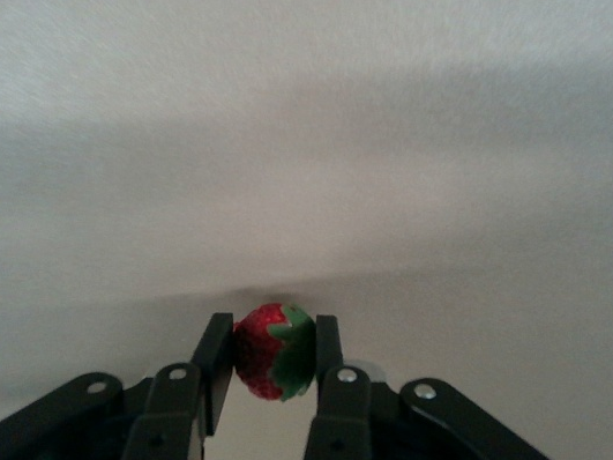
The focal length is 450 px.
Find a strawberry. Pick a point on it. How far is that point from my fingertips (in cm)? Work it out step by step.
Where the fingertips would meet: pixel (273, 358), depth ~ 16.4 cm
Strawberry: pixel (276, 336), depth ~ 14.9 cm
Forward = object depth - fingertip depth = 14.9 - 16.4 = -1.5 cm
Right of the fingertips ~ 0.2 cm
Down from the fingertips ~ -1.3 cm
Distance = sqrt(forward**2 + right**2 + down**2) = sqrt((-1.5)**2 + 0.2**2 + (-1.3)**2) = 2.0 cm
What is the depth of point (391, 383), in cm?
18.8
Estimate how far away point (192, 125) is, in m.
0.16
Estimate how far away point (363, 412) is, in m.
0.10
